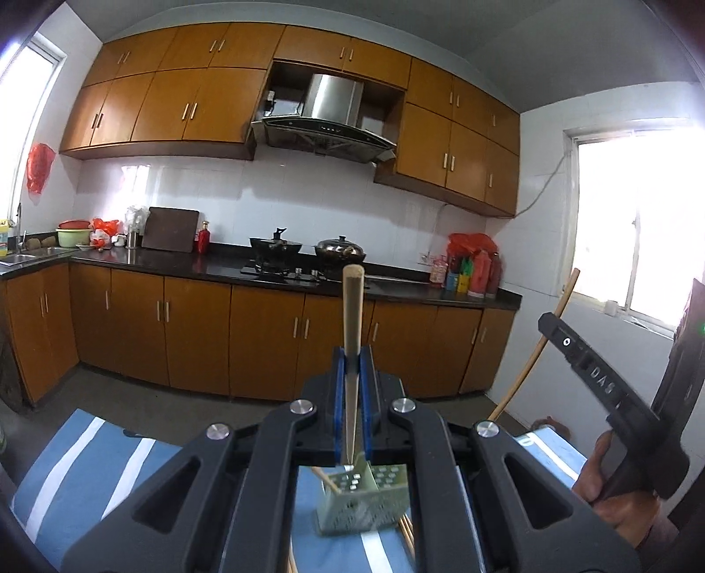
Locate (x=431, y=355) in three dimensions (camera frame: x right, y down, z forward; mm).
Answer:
(507, 428, 1635)

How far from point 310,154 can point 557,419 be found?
250.3cm

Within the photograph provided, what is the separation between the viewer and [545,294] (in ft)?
5.065

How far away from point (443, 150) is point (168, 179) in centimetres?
193.6

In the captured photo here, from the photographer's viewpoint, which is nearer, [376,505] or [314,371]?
[376,505]

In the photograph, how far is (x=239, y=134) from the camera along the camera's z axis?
125.6 centimetres

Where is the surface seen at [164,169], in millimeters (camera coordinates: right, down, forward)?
(-1351, -855, 1471)

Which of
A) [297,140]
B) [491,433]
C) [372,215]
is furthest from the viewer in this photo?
[372,215]

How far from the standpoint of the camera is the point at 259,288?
4.212 feet

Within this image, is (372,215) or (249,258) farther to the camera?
(372,215)

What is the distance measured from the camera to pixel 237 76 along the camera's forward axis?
115.1cm

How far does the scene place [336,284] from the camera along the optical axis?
149.2cm

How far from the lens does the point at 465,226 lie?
2154 mm

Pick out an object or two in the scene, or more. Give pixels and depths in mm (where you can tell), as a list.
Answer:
- blue-and-white striped cloth (84, 459)
- pale green perforated utensil basket (366, 498): 249 mm
- steel range hood (328, 119)
- chopstick (351, 318)

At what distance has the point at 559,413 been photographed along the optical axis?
1.241 m

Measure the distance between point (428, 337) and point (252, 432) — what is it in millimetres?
1630

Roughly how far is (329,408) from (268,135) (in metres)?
1.727

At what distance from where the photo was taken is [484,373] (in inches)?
71.45
